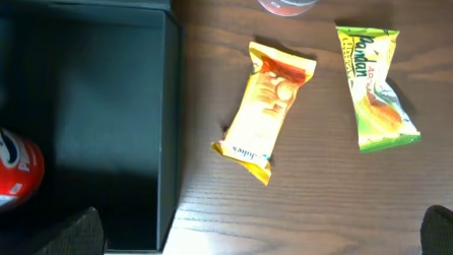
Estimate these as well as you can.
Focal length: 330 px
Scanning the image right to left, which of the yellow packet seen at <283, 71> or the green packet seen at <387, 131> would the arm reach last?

the yellow packet

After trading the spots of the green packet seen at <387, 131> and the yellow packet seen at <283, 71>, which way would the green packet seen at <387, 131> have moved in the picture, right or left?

left

